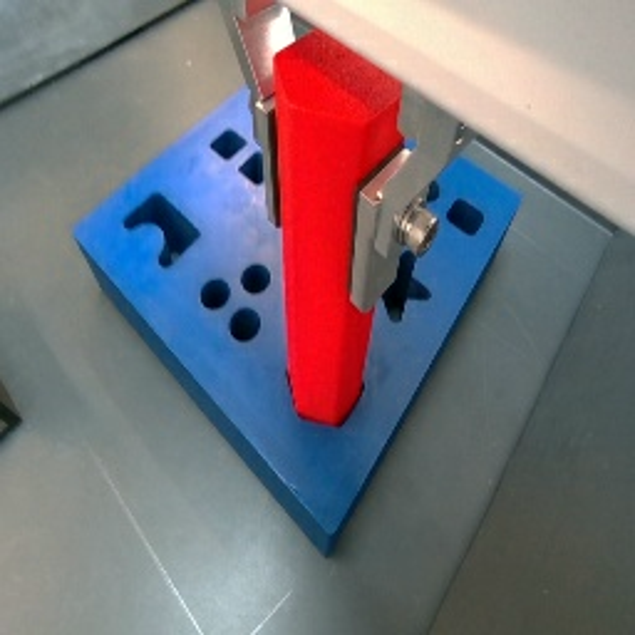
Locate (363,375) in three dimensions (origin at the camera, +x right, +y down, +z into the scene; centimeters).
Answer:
(3.0, 2.5, 21.9)

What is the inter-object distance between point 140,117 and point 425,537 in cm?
38.7

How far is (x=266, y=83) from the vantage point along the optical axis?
130mm

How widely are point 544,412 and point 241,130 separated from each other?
0.877 feet

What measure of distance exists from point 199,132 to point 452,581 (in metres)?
0.29

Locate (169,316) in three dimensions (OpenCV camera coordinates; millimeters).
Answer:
(-85, 0, 233)

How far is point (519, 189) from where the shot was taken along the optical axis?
1.167 ft

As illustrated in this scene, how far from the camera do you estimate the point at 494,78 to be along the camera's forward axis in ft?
0.22

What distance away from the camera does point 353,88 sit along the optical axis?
113mm

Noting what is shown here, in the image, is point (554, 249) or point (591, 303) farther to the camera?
point (554, 249)

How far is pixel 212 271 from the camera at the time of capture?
9.78 inches

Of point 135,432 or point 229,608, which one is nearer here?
point 229,608

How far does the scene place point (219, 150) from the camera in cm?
31.2

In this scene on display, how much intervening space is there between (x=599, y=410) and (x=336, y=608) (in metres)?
0.18

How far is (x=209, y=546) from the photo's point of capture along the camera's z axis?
0.740 feet

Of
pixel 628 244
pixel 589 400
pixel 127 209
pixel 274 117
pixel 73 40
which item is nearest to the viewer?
pixel 274 117

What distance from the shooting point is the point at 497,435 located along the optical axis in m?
0.26

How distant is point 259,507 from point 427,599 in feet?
0.34

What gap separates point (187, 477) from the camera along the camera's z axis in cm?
24.2

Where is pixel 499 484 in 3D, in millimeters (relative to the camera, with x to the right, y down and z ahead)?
(116, 77, 235)

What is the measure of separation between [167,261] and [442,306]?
7.27 inches

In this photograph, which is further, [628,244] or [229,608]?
[628,244]

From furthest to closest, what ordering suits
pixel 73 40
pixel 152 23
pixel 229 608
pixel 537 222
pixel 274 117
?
pixel 152 23 → pixel 73 40 → pixel 537 222 → pixel 229 608 → pixel 274 117
